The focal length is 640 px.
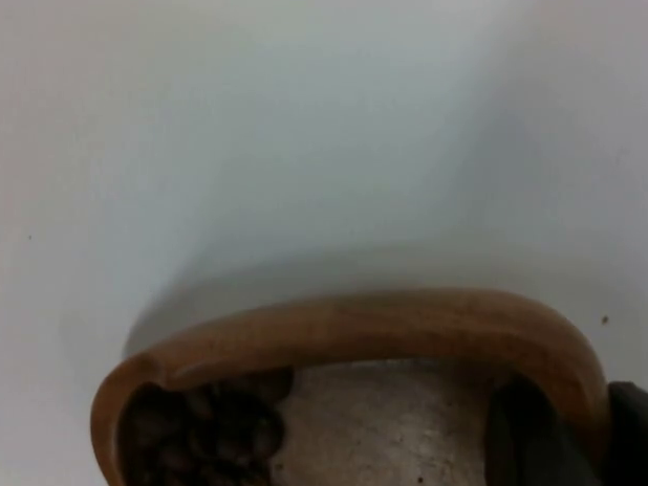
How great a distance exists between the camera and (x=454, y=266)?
0.425 feet

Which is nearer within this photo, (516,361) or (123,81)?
(516,361)

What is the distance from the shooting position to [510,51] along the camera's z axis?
12.5 centimetres

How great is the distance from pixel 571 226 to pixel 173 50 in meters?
0.087

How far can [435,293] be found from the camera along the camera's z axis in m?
0.114

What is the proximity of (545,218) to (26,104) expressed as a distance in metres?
0.108

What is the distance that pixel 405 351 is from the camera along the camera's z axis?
0.108 m

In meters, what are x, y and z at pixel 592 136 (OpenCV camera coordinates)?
(0.052, -0.021, 0.125)

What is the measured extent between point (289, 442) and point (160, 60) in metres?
0.082

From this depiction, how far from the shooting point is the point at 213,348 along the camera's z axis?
11.4 centimetres

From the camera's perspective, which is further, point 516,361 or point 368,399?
point 368,399

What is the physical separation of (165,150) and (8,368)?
0.059 m

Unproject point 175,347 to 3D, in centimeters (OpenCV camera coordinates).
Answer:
(-2.7, 1.9, 11.7)

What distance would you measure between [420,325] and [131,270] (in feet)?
0.210

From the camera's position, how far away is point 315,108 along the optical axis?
5.09 inches

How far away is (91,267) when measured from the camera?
136mm

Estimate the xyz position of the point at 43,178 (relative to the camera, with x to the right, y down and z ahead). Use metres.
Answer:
(-0.059, -0.014, 0.135)

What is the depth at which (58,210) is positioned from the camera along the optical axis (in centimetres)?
13.6

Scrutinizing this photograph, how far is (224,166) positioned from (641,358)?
92mm

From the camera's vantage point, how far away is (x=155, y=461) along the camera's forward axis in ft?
0.414
